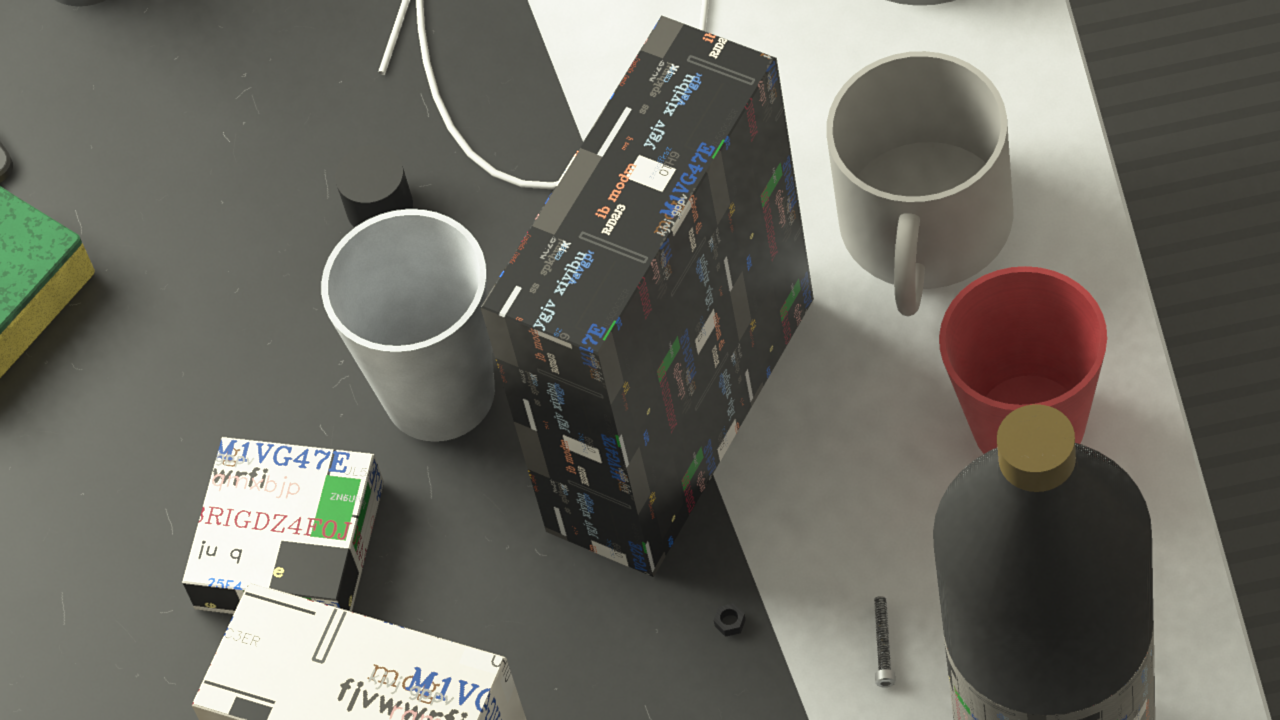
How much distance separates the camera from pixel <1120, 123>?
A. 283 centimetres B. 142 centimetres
A. 283 centimetres
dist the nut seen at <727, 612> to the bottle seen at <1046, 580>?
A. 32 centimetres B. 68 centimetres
A. 32 centimetres
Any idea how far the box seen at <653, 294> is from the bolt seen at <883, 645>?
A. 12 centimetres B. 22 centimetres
B. 22 centimetres
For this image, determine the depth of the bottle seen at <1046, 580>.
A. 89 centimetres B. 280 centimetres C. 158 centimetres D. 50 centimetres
C. 158 centimetres
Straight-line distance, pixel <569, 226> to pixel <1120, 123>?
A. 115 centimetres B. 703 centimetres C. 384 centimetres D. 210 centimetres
A. 115 centimetres
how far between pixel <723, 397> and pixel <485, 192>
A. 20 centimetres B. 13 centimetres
A. 20 centimetres
